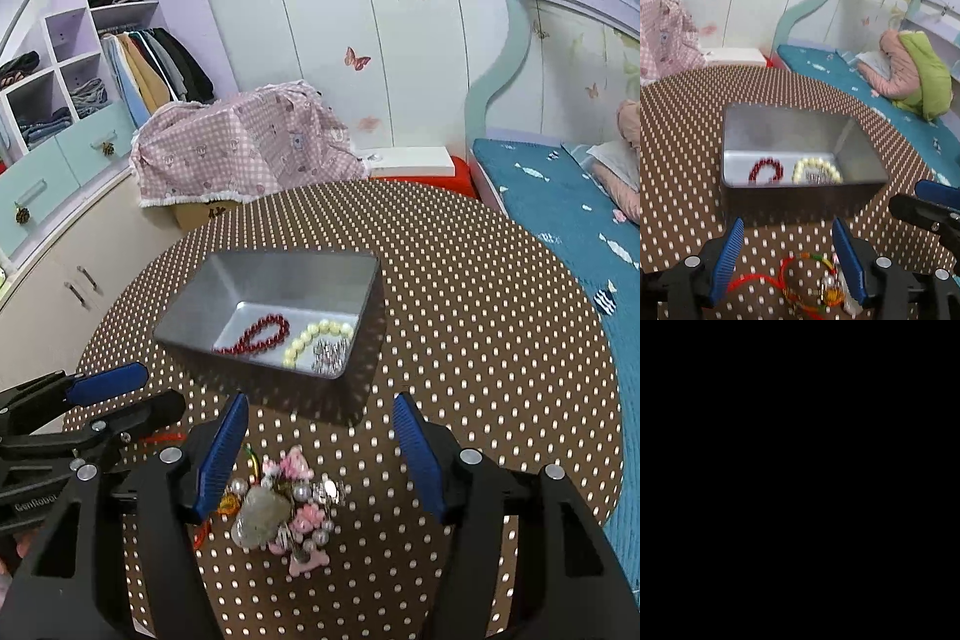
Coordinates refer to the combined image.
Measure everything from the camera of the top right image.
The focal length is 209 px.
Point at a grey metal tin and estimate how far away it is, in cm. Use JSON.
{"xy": [787, 203], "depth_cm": 16.2}
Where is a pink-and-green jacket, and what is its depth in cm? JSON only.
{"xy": [917, 72], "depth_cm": 102.2}
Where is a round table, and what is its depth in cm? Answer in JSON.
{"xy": [651, 188], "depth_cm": 18.2}
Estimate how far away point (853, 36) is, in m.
1.484
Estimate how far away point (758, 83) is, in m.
0.368
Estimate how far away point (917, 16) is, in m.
1.241
